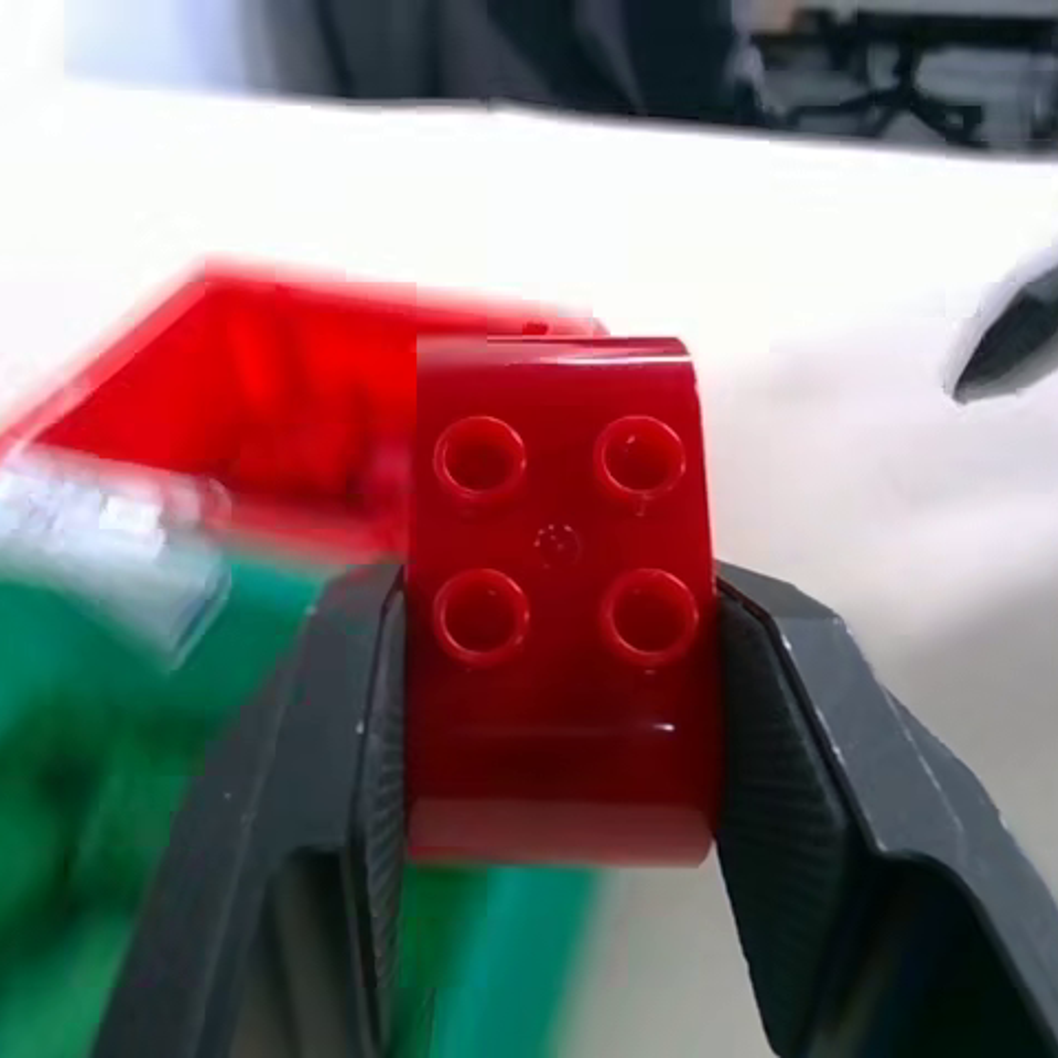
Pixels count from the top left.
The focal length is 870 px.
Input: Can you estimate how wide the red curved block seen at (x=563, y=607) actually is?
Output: 0.03 m
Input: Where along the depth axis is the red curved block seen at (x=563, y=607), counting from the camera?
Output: 0.08 m
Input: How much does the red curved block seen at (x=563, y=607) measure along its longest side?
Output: 0.05 m
